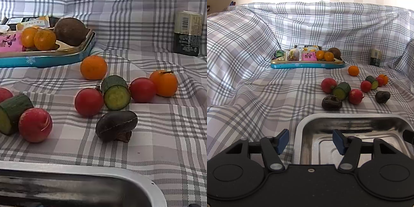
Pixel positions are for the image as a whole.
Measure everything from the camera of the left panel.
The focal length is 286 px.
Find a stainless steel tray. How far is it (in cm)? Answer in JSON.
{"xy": [159, 201], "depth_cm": 21.4}
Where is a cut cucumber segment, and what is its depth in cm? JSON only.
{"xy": [11, 113], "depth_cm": 28.9}
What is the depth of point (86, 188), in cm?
23.7
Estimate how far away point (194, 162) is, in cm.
27.3
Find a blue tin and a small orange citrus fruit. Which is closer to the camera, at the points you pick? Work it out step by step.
Blue tin: pixel (19, 62), depth ~ 45.9 cm
Small orange citrus fruit: pixel (164, 83), depth ~ 37.0 cm
Depths: 37.0 < 45.9
Closer to the camera: small orange citrus fruit
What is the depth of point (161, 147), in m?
0.29
